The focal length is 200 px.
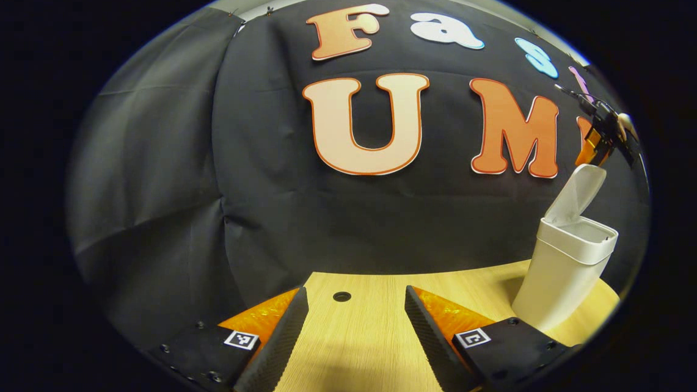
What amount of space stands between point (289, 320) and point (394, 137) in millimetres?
456

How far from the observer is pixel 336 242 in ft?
1.922

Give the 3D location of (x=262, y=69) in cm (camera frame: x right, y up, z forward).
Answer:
(-25.2, 42.2, 41.7)

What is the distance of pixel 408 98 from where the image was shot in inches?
16.00

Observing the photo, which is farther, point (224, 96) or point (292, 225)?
point (292, 225)

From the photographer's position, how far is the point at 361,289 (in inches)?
22.33

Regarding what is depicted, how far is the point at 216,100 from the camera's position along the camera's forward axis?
35.9 cm

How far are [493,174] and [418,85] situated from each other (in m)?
0.331

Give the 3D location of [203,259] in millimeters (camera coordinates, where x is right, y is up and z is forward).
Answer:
(-356, -166, 354)

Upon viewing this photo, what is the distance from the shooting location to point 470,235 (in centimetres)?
50.6

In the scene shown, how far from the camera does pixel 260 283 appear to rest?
1.638 feet

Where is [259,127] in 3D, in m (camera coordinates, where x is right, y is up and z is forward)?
(-0.238, 0.212, 0.458)

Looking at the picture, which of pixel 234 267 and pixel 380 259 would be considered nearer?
pixel 234 267

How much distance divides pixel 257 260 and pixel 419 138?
1.891 feet

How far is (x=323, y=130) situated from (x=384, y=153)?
0.549ft

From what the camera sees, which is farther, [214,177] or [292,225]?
[292,225]

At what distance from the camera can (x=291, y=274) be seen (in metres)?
0.588

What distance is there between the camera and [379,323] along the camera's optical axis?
16.45 inches

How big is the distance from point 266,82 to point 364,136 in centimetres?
34.4

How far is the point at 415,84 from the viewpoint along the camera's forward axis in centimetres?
38.9

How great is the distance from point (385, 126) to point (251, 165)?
0.359 m
